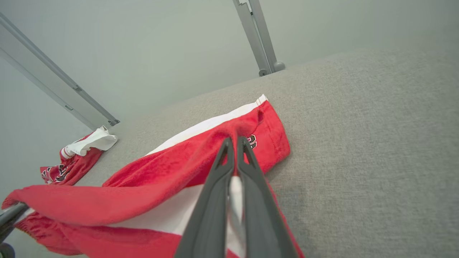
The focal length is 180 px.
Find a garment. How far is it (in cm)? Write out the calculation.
Location: (80, 154)
Endpoints: (68, 145), (89, 169)
Size in pixels = √((89 − 68)² + (169 − 145)²) = 32 px
Actual size ≈ 7.4 cm
Distance from the camera = focal length × actual size ÷ size in pixels = 180 × 7.4 ÷ 32 = 41.6 cm
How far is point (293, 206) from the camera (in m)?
0.166
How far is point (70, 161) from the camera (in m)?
0.414
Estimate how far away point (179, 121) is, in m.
0.377
